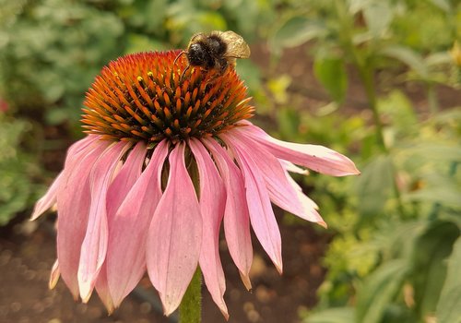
Input: How far does the camera sit from the bumblebee?
Output: 154 mm
Input: Range to the drooping pink petal near (211, 222)?
Output: 143 mm
Input: Depth to the pink coneflower, please.
Output: 143 mm
Input: What distance separates the orange spiky center cone from the camera?
Output: 160 mm
Input: Depth to the point at (275, 253), please.
Output: 140 mm
Input: Let me know the depth of the point at (237, 125).
Output: 161 mm
